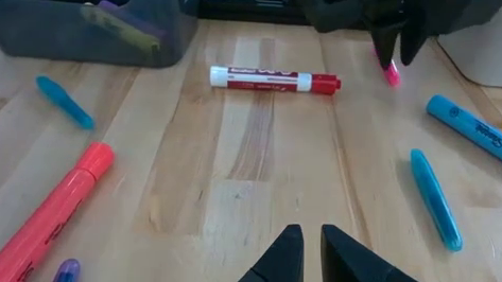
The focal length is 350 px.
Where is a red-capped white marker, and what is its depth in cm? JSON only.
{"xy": [276, 78], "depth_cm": 31.7}
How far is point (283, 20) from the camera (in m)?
0.439
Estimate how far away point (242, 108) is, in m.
0.305
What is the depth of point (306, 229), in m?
0.219
